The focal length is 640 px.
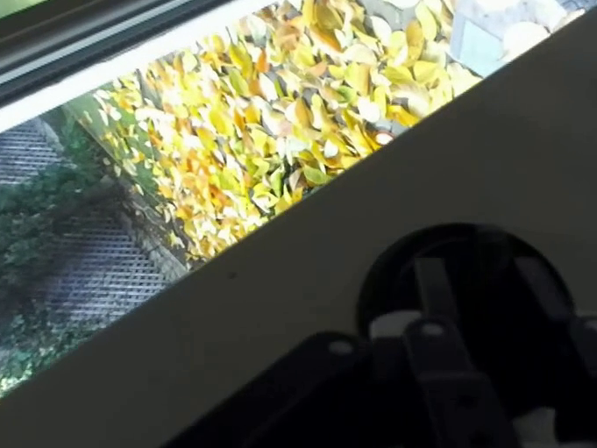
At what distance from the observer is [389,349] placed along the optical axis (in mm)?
130

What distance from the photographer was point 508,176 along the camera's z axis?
224 millimetres

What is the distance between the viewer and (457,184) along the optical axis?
222 millimetres

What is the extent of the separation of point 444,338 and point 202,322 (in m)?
0.09

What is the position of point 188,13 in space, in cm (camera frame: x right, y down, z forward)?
(-5.3, -10.3, 32.2)

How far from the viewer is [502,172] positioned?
0.23 meters

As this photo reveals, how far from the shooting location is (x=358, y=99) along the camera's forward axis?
3.26m

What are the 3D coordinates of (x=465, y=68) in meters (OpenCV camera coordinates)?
(0.661, -0.612, 2.479)

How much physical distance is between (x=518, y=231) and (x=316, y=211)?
0.07 meters

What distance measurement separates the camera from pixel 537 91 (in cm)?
25.2

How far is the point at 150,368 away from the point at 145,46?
0.19 meters

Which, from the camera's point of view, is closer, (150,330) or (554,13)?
(150,330)

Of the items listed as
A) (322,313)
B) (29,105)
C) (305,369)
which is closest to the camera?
(305,369)

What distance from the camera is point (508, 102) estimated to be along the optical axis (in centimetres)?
24.9

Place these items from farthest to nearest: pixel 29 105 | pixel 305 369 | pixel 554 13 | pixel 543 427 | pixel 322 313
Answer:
pixel 554 13 > pixel 29 105 > pixel 322 313 > pixel 543 427 > pixel 305 369

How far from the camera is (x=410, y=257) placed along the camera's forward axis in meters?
0.19

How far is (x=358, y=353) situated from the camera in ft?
0.39

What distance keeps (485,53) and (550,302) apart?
7.803 ft

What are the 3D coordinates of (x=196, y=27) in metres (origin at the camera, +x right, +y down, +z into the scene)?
(-0.050, -0.099, 0.330)

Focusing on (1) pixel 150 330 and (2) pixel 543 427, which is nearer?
(2) pixel 543 427

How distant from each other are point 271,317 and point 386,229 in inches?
1.93

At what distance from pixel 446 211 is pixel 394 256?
1.36 inches

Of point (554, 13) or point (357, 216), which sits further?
point (554, 13)
